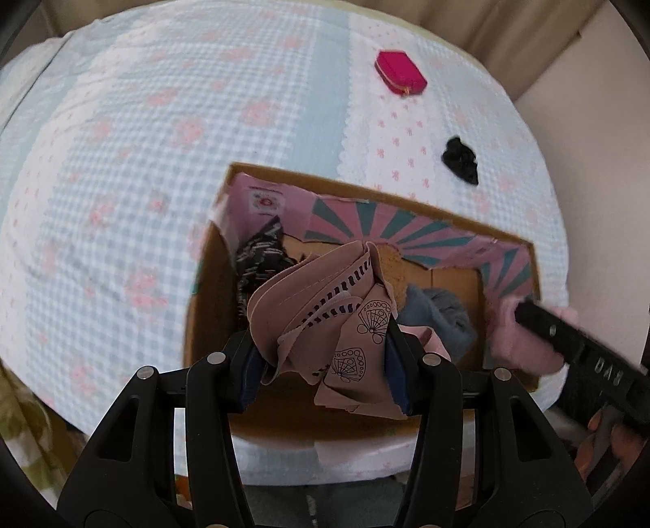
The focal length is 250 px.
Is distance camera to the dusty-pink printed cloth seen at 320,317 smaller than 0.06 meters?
no
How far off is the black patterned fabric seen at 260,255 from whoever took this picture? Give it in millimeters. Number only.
191
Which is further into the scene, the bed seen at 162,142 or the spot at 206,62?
spot at 206,62
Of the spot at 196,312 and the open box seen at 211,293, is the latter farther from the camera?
yes
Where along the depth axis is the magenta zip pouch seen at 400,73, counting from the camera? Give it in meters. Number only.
0.332
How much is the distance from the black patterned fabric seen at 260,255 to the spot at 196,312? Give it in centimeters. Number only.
7.4
